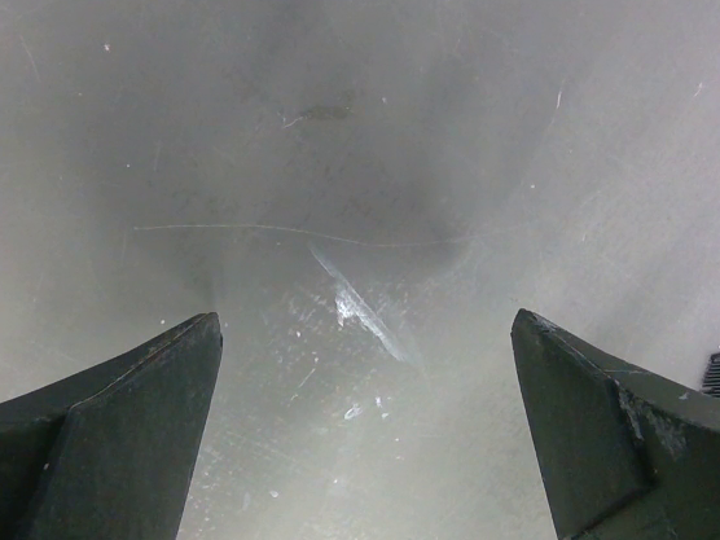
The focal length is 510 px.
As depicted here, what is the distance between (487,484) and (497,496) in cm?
1.0

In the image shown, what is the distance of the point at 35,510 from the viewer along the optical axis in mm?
69

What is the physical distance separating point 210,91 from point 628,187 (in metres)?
0.143

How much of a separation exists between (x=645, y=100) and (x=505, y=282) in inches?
3.00

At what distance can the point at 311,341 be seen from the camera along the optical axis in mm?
170

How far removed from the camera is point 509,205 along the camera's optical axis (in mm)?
168

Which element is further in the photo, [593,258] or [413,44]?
[593,258]

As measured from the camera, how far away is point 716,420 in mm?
73

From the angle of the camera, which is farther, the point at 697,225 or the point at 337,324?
the point at 697,225

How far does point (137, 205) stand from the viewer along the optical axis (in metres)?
0.141

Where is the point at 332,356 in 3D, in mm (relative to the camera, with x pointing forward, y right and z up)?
(175, -10, -30)

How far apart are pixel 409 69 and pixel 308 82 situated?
0.097 feet

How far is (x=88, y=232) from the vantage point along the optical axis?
14.0cm

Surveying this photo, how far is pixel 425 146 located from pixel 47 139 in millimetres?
104

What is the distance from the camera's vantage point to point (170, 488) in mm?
114

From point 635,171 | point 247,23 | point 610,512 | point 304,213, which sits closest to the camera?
point 610,512

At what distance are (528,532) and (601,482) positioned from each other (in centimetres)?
17.0

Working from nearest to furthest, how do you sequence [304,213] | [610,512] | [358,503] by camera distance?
[610,512]
[304,213]
[358,503]

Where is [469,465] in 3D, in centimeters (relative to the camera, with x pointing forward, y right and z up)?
(21.1, 4.6, -8.1)

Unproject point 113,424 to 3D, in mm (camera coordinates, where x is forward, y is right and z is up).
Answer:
(89, -43, -27)

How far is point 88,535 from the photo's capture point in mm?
82

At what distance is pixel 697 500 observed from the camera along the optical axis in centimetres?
6.7

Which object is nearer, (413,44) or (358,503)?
(413,44)
